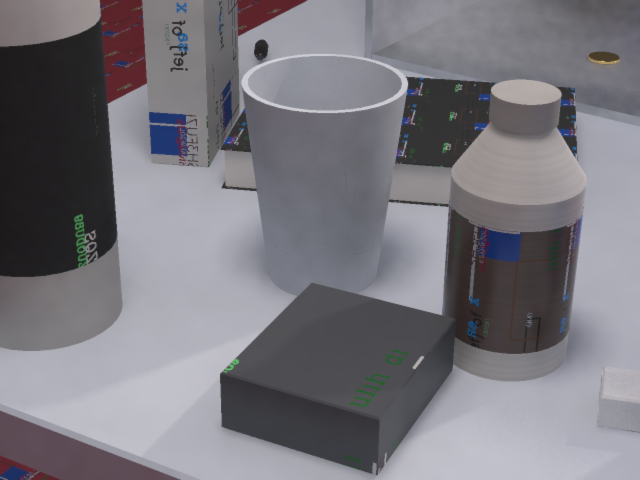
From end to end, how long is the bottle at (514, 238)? 0.136 m
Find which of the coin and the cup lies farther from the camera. the coin
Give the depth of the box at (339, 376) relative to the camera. 0.521 m
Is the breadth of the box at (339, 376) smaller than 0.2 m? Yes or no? yes
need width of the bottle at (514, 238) 0.057 m
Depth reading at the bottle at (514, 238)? 0.536 m
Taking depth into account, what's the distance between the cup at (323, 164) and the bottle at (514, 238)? 0.103 m
